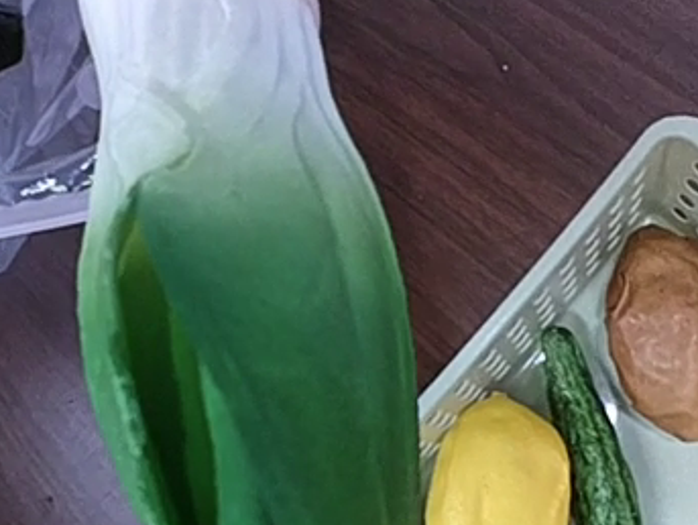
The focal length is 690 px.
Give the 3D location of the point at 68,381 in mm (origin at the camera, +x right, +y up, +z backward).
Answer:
(-164, -68, -377)

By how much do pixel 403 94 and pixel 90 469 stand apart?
26.9cm

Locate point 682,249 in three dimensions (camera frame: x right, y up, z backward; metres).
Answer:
(0.131, 0.007, -0.251)

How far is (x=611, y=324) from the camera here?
9.94 inches

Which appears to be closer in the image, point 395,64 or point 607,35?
point 607,35

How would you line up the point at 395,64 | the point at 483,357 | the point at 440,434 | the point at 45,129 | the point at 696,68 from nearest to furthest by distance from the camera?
1. the point at 45,129
2. the point at 483,357
3. the point at 440,434
4. the point at 696,68
5. the point at 395,64

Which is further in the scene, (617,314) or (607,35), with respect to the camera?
(607,35)

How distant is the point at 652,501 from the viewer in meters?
0.272

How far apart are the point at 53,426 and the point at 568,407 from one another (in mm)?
286

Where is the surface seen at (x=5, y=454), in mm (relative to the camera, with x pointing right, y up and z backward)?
(-214, -118, -381)

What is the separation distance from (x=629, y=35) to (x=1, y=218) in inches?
11.96

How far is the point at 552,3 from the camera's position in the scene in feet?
1.126

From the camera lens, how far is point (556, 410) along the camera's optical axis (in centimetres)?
27.7

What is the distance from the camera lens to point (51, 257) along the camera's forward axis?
0.403 m

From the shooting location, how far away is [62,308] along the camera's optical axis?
0.391 m

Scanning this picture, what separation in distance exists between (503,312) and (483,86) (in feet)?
0.509

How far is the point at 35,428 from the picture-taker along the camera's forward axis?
1.240ft

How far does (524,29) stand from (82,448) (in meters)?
0.336

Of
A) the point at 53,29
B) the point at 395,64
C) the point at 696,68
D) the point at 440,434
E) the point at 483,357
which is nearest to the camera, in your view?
the point at 53,29

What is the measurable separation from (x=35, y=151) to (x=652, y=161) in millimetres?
217

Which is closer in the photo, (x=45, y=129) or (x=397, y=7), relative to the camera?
(x=45, y=129)

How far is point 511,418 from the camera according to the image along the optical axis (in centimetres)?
25.7

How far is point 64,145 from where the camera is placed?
0.210m
